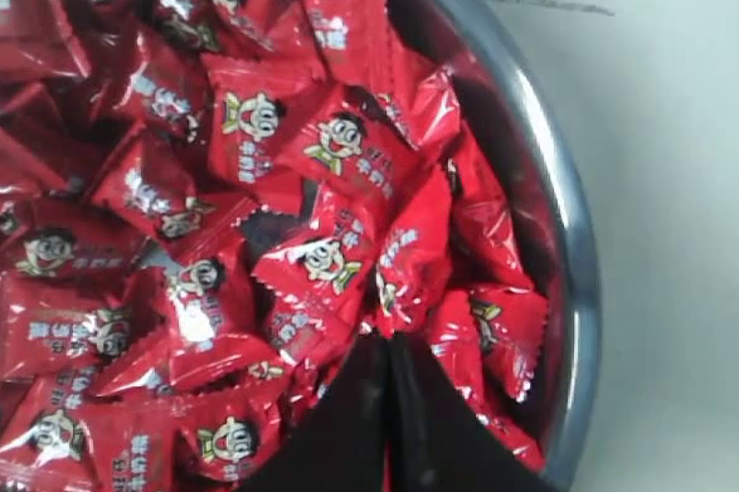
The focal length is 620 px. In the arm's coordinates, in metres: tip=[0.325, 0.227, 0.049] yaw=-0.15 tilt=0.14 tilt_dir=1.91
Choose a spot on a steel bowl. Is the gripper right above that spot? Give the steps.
Steel bowl: at (440, 14)
Spot straight below the gripper: (397, 304)
Error right in the picture ≈ 0.009 m
Error up in the picture ≈ 0.070 m
Picture right, in the arm's axes = (cos(yaw), sin(yaw)) = (cos(-0.15), sin(-0.15)) = (0.989, -0.149)
Picture up, in the arm's axes = (-sin(yaw), cos(yaw)) = (0.149, 0.989)
Move = error right · picture right + error up · picture up = 0.009 · (0.989, -0.149) + 0.070 · (0.149, 0.989) = (0.019, 0.068) m
Goal = tip + move = (0.325, 0.227) + (0.019, 0.068) = (0.344, 0.295) m
Distance to move = √(0.019² + 0.068²) = 0.071 m
Lined up (within 0.02 m)? 0.071 ≥ 0.02, so no
